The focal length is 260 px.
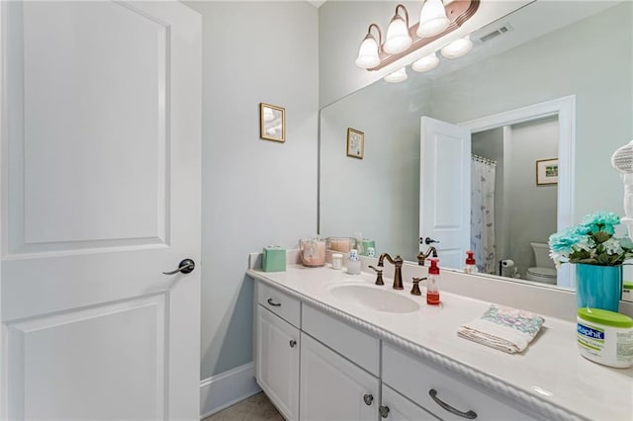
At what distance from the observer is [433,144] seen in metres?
1.32

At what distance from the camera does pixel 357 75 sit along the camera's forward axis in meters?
1.72

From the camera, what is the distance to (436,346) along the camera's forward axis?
70 cm

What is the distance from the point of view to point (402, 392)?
783 millimetres

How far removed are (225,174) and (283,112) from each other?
1.96ft

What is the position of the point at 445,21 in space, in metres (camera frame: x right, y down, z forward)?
(0.58, -0.85, 1.18)

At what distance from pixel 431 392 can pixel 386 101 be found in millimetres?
1435

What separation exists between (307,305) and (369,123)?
1178 millimetres

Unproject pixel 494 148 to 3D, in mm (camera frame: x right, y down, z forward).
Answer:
(738, -257, 1098)

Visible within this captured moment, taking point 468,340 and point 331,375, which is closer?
point 468,340

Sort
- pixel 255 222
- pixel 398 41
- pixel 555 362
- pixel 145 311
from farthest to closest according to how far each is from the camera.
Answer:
pixel 255 222
pixel 398 41
pixel 145 311
pixel 555 362

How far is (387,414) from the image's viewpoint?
0.82 m

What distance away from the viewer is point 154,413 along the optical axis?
1115mm

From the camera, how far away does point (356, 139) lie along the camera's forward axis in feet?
5.83

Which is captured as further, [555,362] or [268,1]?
[268,1]

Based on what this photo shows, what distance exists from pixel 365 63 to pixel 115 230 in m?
1.51

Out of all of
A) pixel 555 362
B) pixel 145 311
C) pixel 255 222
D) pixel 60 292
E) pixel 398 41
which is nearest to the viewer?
pixel 555 362

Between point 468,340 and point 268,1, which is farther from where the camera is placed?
point 268,1

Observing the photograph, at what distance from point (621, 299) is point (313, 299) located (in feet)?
3.20

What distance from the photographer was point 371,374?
2.86ft

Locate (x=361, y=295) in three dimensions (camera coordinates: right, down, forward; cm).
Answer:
(23, 43, 133)

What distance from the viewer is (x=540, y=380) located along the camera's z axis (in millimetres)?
564

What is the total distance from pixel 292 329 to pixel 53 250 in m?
0.96
